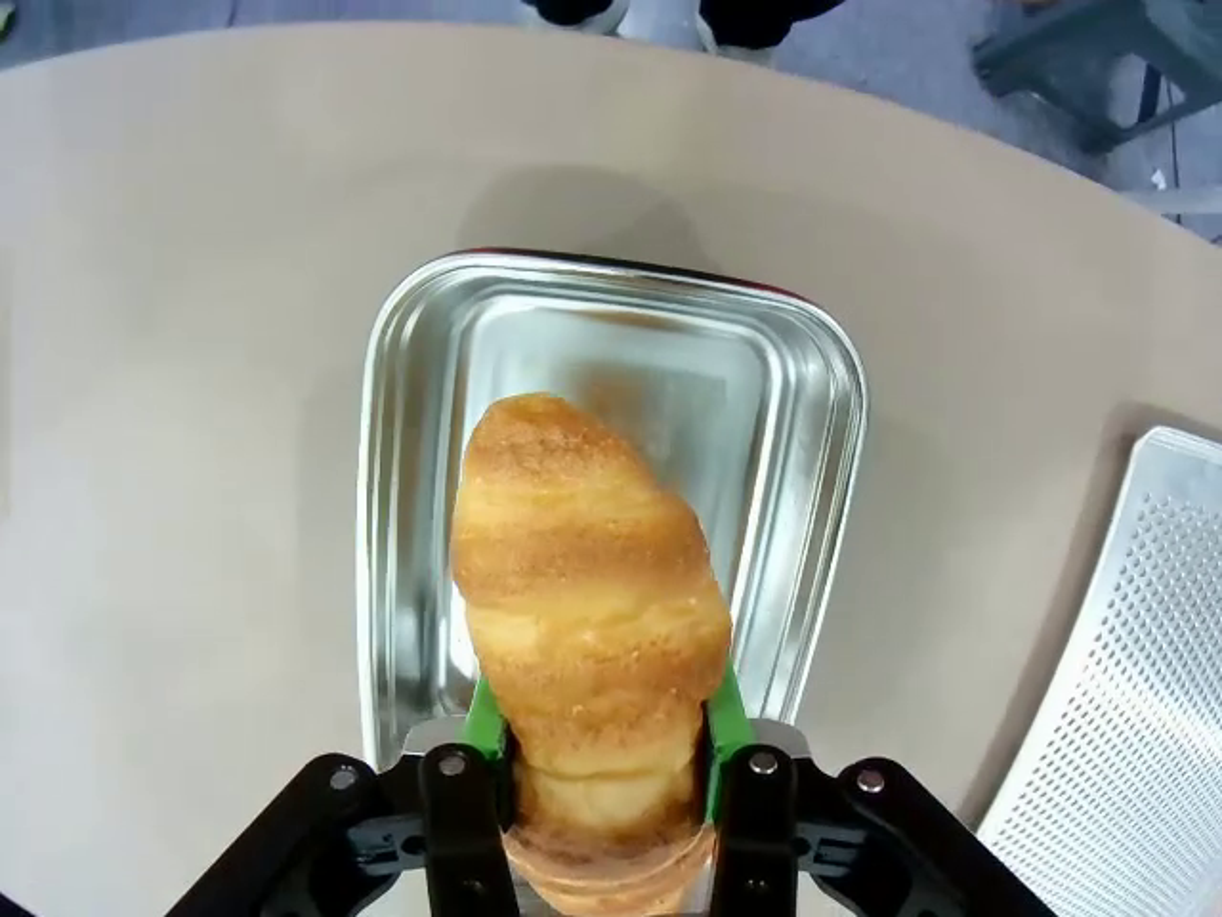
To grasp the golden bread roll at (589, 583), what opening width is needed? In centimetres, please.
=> about 4.3 centimetres
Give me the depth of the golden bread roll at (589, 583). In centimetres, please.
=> about 10.8 centimetres
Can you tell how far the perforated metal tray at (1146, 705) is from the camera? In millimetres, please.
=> about 256 millimetres
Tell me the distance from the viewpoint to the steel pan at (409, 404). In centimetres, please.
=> about 19.1 centimetres
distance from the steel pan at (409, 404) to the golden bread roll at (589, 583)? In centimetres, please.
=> about 10.6 centimetres
